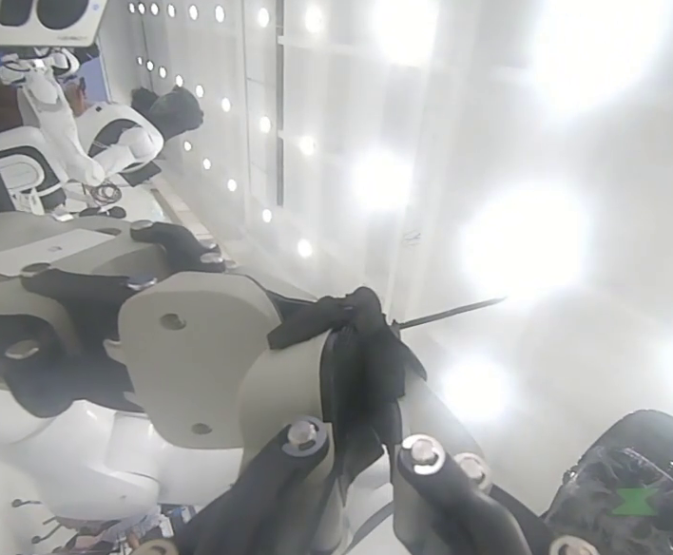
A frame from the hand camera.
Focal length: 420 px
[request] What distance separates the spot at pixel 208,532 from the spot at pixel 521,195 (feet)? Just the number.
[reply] 16.3
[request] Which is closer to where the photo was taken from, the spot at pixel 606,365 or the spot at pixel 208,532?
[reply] spot at pixel 208,532
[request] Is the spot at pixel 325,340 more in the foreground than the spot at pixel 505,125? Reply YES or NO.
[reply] YES
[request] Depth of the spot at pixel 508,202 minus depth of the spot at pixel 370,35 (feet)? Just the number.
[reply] -3.5
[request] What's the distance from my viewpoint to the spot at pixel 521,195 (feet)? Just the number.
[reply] 14.9
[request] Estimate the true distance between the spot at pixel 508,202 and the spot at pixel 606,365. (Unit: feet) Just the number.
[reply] 6.6
